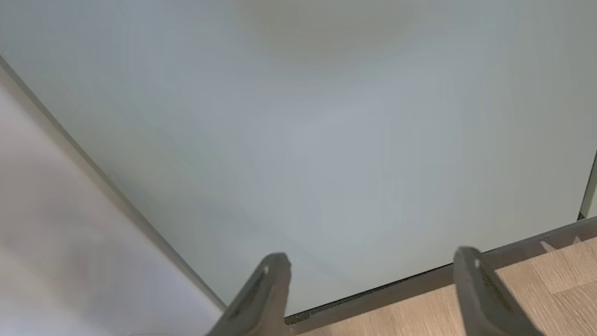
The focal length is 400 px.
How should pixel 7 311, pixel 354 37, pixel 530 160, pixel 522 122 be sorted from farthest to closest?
1. pixel 7 311
2. pixel 530 160
3. pixel 522 122
4. pixel 354 37

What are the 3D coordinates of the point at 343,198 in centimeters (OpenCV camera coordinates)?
(3.9, 2.7, 35.2)

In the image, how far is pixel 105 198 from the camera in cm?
32.5

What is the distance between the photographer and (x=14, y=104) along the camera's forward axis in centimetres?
27.1

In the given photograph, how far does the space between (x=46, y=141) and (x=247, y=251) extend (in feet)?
0.571

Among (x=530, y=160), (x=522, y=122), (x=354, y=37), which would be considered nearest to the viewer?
(x=354, y=37)

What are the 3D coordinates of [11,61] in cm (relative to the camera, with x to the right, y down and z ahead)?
(-15.9, -5.9, 25.6)

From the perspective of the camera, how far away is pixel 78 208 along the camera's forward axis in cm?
32.6

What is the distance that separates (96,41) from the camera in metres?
0.252

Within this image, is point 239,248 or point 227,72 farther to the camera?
point 239,248

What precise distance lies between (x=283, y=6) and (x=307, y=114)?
7.5 centimetres

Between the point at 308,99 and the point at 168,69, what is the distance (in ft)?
0.292

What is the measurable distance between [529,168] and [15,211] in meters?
0.431

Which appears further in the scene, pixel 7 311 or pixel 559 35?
pixel 7 311

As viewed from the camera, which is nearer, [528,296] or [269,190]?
[269,190]

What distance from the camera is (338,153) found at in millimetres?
320

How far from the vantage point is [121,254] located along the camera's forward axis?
363 mm

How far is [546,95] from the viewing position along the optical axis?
306mm

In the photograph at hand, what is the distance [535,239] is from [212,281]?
0.436 m

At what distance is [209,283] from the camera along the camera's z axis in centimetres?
40.2

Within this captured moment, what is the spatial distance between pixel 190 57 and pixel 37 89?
0.298 feet

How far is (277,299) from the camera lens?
0.093m

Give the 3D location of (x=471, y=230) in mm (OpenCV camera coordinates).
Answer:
(188, 68, 408)
